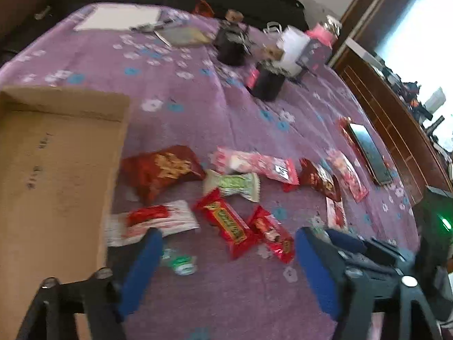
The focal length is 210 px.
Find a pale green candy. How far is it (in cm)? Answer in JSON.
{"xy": [234, 184], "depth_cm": 21.5}
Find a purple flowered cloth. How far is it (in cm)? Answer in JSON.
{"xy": [239, 309], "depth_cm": 15.9}
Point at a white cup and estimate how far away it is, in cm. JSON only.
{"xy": [292, 49], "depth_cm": 38.9}
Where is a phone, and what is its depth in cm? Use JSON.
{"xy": [370, 151], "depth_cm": 39.2}
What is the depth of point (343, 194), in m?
0.29
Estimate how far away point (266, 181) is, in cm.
24.9
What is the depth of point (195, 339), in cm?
13.1
